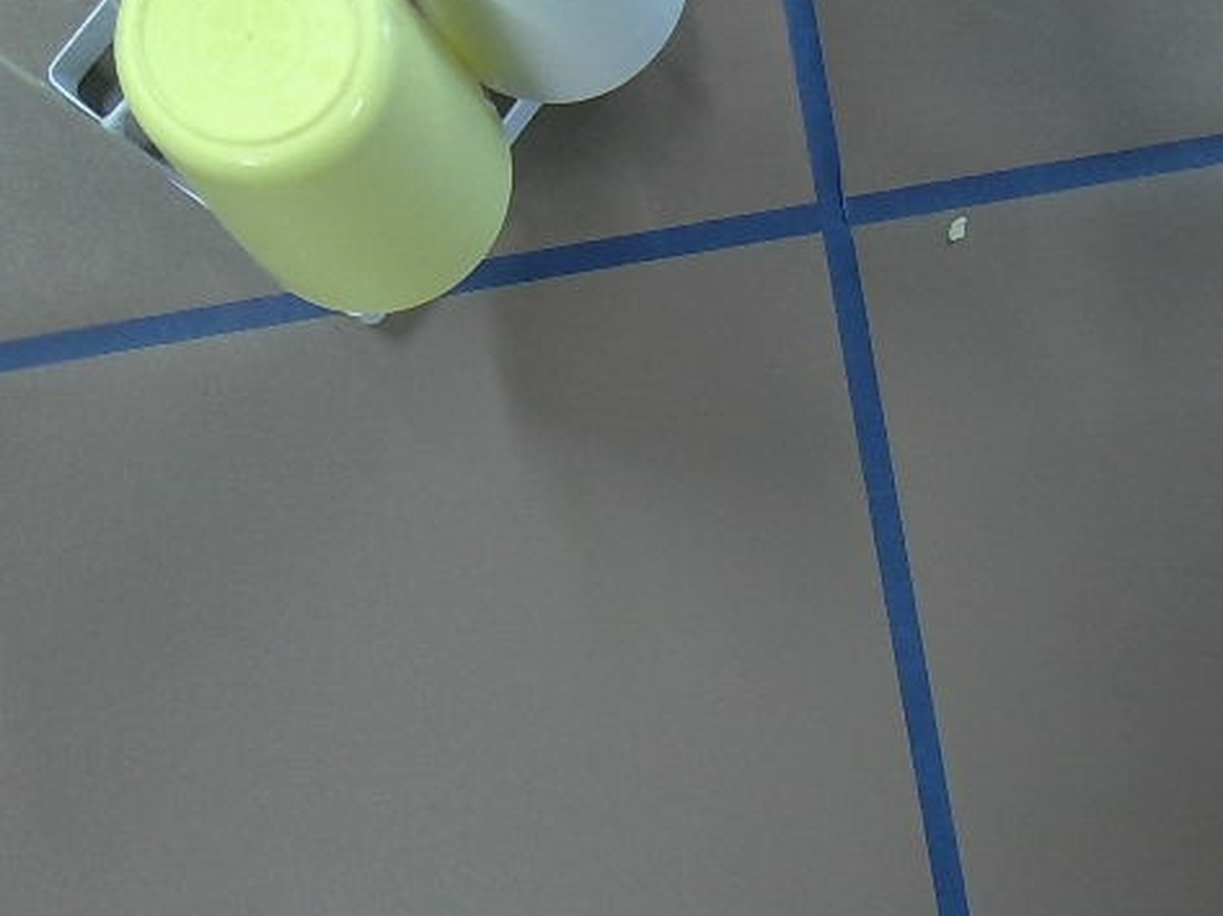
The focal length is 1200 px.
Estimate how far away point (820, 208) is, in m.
0.398
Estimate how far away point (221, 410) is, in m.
0.399
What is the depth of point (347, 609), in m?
0.398
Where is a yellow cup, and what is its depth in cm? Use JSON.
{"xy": [285, 81], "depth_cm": 24.0}
